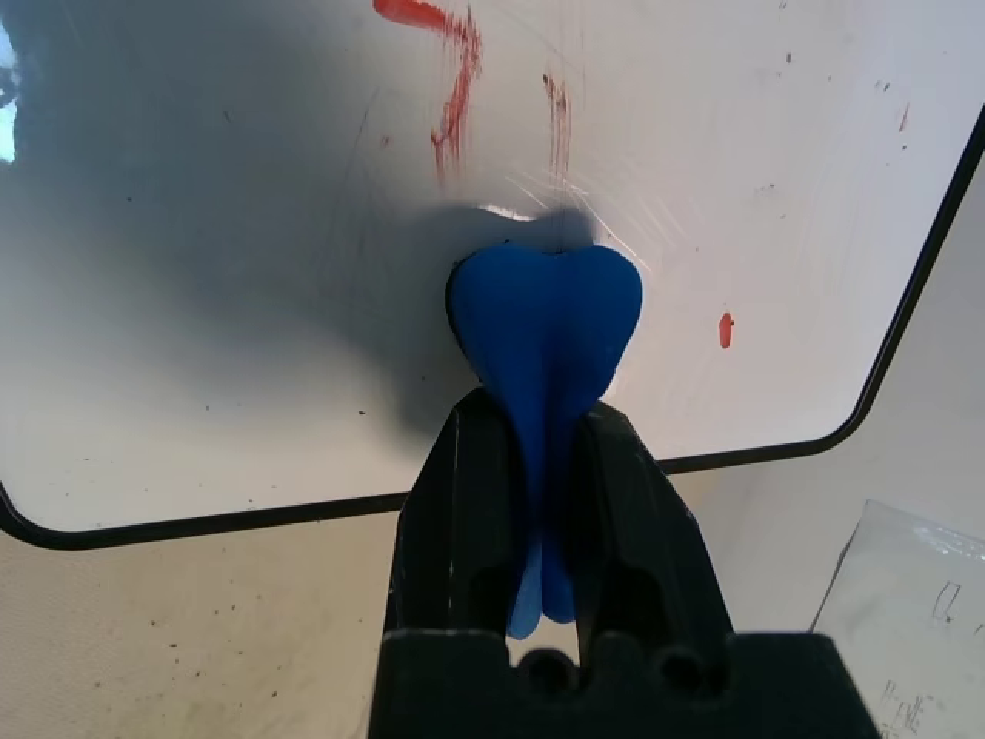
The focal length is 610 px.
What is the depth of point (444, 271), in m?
0.124
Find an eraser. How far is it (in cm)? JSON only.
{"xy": [548, 330], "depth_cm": 10.9}
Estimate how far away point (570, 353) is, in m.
0.109
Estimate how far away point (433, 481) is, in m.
0.094
